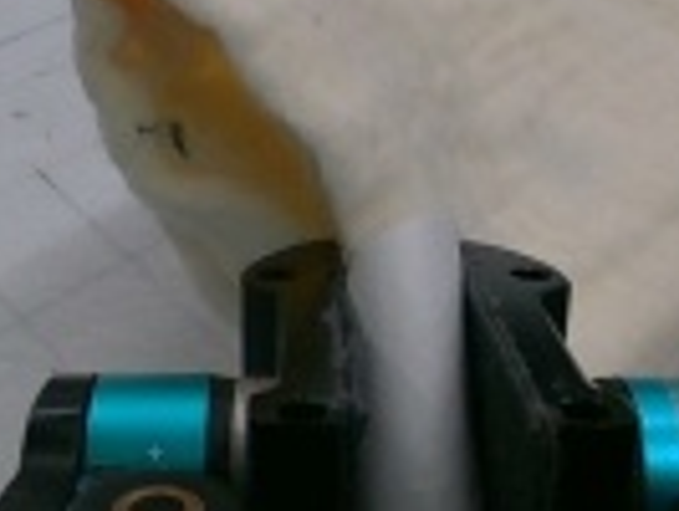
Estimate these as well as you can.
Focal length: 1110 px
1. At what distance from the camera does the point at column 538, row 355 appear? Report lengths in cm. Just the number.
8.7
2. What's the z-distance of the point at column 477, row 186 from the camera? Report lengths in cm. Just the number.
18.6
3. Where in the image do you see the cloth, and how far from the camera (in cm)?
column 635, row 58, 21.7 centimetres
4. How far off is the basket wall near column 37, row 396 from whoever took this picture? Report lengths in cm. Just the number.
Basket wall not found
